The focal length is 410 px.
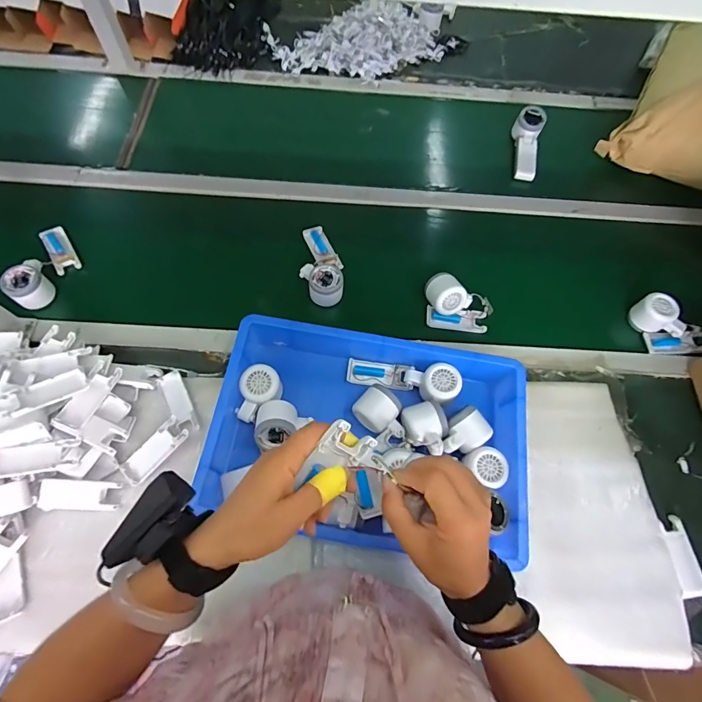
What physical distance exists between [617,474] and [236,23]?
1257 millimetres

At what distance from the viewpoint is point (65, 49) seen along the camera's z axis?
37.93 inches

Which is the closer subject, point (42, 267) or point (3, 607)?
point (3, 607)

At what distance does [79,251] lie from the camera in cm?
74.5

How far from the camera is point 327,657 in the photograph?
292 mm

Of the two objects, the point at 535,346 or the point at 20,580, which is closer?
the point at 20,580

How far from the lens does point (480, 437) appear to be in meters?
0.587

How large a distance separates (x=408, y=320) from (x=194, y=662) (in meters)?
0.632

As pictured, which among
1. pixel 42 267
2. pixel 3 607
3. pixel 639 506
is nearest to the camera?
pixel 3 607

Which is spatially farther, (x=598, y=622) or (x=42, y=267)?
(x=42, y=267)

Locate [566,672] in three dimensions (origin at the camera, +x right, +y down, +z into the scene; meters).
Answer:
(0.177, 0.265, 0.337)

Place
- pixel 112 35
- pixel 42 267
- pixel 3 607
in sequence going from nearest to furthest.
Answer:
1. pixel 3 607
2. pixel 42 267
3. pixel 112 35

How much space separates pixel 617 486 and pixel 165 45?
4.357 ft

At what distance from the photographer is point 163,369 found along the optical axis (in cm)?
65.1

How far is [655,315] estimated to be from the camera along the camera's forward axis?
0.698m

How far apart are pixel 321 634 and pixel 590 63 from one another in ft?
4.767

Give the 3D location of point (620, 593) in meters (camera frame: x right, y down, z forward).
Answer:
(0.372, 0.335, 0.567)

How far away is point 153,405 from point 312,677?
469mm

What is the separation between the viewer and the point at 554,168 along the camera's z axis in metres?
0.865

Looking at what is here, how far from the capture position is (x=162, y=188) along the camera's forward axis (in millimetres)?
816

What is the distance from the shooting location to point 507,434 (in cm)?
59.5

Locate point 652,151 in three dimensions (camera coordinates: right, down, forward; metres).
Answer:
(0.601, -0.397, 0.818)

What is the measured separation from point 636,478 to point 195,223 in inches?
34.39
